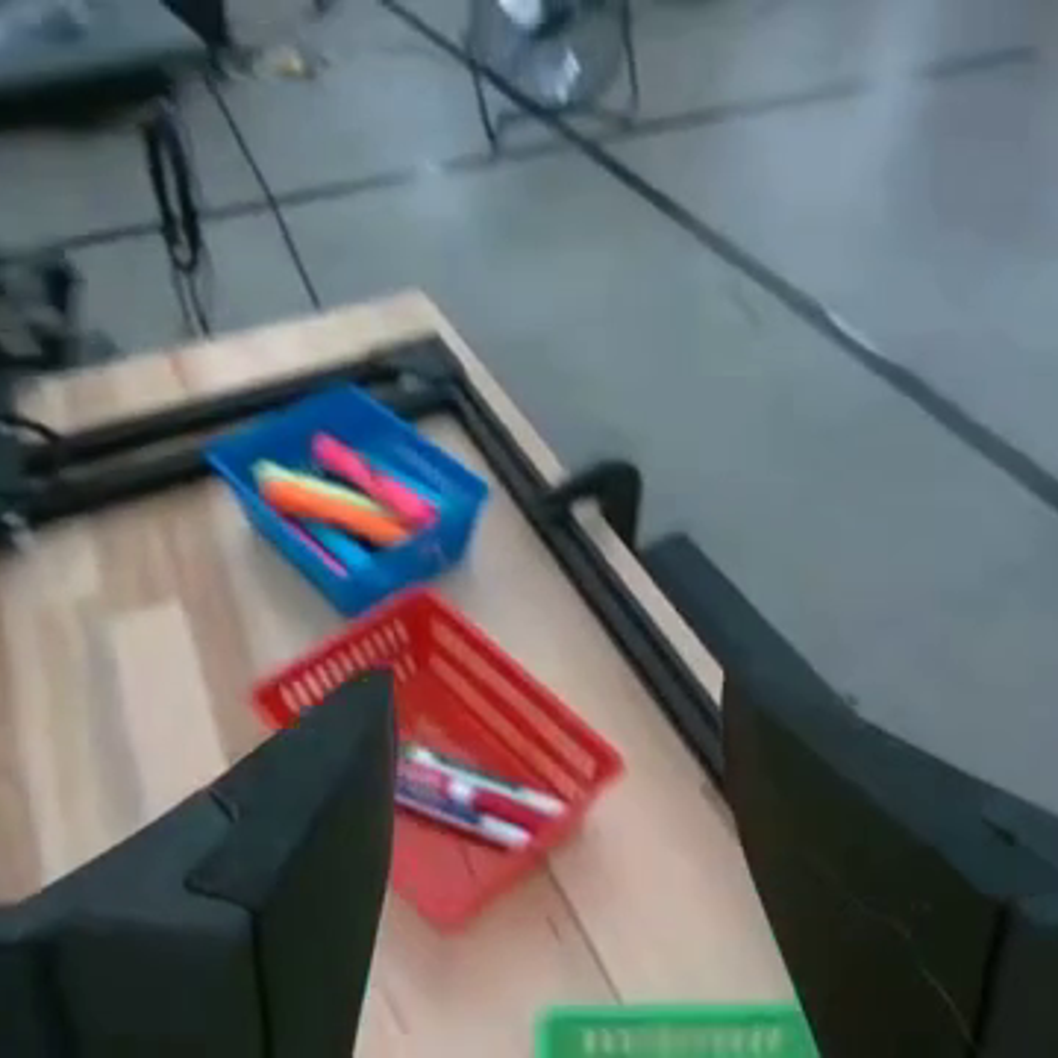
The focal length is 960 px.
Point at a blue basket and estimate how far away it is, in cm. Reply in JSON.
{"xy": [336, 412], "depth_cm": 64.5}
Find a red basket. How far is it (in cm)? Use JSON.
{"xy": [474, 706], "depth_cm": 51.0}
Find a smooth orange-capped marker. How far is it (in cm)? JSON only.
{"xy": [298, 495], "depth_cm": 59.6}
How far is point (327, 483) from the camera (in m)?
0.630
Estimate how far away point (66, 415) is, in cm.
72.3
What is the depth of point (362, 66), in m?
3.750
